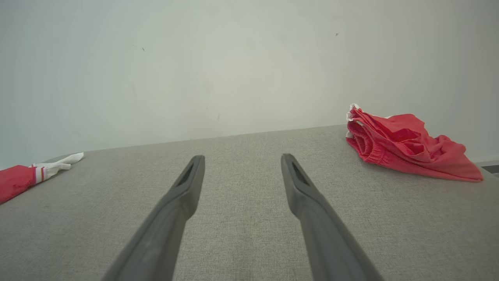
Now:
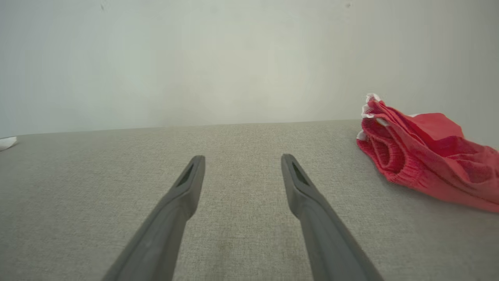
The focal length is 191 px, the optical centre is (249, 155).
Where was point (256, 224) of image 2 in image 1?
[278, 192]
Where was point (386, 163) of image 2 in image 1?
[363, 151]
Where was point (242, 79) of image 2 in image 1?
[254, 97]
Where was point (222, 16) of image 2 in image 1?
[237, 51]
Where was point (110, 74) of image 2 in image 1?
[147, 100]
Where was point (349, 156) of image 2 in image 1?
[340, 149]
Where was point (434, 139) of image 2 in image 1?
[392, 131]
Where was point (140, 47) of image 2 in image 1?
[172, 78]
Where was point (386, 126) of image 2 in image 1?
[362, 126]
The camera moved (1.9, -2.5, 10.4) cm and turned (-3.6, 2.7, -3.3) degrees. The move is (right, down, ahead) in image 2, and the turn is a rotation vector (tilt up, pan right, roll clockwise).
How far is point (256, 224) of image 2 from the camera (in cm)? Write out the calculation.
Same point in image 1: (278, 192)
Lens distortion: small
Without the rotation = (278, 192) rotated by (3.6, -2.7, 3.3) degrees = (267, 181)
Parallax in y = 181 - 224 = -43 px
Pixels from centre = 181 - 155 = 26 px
Depth = (focal length * move down - pixels from centre * move ahead) / parallax = (191 * (-2.5) - 26 * 10.4) / (-43) = (-477.5 - 270.4) / (-43) = -747.9 / (-43) = 17.4 cm
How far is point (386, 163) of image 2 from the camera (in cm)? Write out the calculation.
Same point in image 1: (363, 151)
Lens distortion: small
Without the rotation = (363, 151) rotated by (3.6, -2.7, 3.3) degrees = (352, 145)
Parallax in x = 352 - 386 = -34 px
Pixels from centre = 352 - 249 = 103 px
Depth = (focal length * move right - pixels from centre * move ahead) / parallax = (191 * 1.9 - 103 * 10.4) / (-34) = (362.9 - 1071.2) / (-34) = -708.3 / (-34) = 20.8 cm
